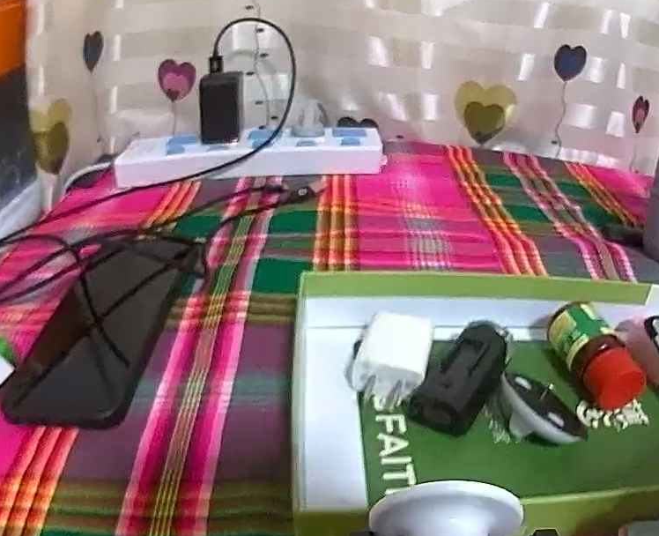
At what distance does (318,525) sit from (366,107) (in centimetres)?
49.7

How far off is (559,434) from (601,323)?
0.077 metres

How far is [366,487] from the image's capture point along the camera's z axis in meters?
0.200

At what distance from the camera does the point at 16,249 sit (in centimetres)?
39.6

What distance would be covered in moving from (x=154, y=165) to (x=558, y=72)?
42.2 centimetres

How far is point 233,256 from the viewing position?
1.203 ft

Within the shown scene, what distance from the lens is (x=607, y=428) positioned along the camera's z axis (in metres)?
0.225

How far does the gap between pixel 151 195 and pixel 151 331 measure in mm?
224

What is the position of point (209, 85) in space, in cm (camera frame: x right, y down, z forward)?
(-11.5, -17.1, 47.9)

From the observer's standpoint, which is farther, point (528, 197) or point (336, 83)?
point (336, 83)

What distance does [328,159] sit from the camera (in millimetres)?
495

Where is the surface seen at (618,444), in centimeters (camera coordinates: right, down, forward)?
(13.3, 7.8, 21.5)

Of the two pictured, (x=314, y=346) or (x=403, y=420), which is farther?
(x=314, y=346)

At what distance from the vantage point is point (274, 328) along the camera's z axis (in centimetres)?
29.5

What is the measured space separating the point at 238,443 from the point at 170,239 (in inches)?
6.49

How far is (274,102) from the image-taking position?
0.580 m

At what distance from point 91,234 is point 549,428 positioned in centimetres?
36.6

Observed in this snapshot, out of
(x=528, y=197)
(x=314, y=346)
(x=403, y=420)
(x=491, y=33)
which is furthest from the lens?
(x=491, y=33)

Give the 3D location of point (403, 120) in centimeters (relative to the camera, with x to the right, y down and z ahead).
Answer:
(7.4, -16.6, 58.8)

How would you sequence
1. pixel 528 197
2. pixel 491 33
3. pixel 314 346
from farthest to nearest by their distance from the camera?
pixel 491 33
pixel 528 197
pixel 314 346

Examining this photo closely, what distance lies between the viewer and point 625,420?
229 millimetres

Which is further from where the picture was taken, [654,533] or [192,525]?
[192,525]

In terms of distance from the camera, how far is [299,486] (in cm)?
16.8
